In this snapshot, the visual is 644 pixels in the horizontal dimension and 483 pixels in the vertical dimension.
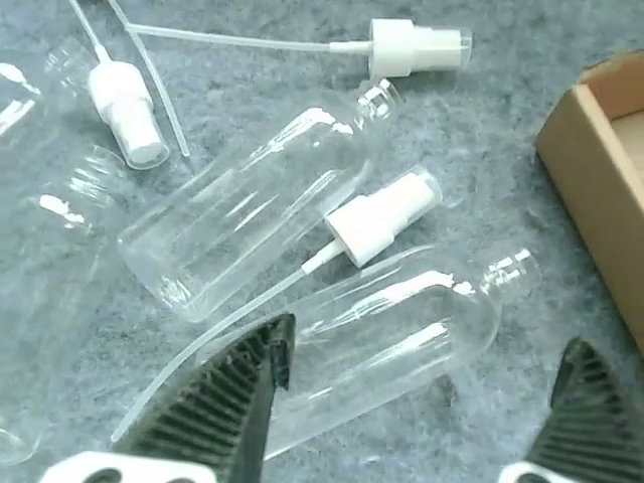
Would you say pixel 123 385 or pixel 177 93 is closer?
pixel 123 385

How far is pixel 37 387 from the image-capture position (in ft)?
0.568

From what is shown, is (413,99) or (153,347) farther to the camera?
(413,99)

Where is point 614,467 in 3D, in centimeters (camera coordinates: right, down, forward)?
(4.5, 3.6, 7.2)

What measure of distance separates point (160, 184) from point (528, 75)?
16.4 centimetres

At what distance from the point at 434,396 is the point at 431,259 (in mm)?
51

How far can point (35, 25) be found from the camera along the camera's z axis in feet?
0.733

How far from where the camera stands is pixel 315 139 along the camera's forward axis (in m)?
0.193

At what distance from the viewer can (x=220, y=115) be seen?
202mm

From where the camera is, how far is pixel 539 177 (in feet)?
0.597

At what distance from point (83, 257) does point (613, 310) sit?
0.207m

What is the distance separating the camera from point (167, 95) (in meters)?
0.198

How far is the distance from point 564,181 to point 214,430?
0.150 m

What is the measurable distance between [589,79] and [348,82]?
95 millimetres

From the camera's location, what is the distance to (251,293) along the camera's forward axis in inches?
7.01

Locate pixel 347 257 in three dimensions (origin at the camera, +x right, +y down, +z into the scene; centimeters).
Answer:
(0.6, 0.6, 17.9)

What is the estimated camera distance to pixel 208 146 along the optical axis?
198 millimetres

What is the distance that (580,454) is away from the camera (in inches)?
3.00

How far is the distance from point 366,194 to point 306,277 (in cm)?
4.2

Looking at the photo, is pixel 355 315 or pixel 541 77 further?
pixel 541 77

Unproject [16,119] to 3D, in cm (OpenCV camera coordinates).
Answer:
(-14.6, -5.7, 20.9)
